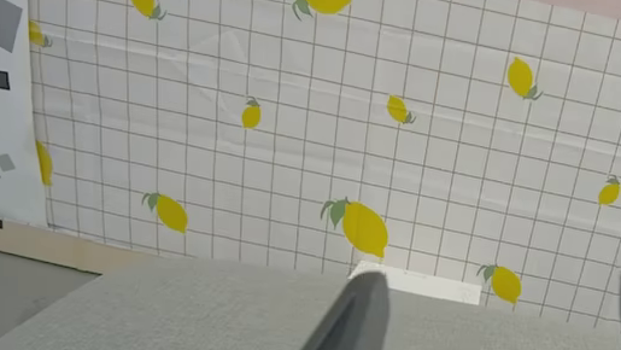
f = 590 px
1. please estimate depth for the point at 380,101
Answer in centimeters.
95.3 centimeters.
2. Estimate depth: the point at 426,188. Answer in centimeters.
96.6 centimeters.
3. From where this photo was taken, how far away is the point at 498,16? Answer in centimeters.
86.1 centimeters.
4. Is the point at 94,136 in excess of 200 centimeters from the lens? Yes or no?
No.
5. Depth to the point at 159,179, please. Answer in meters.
1.123 meters.
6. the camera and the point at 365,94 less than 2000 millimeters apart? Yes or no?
Yes.
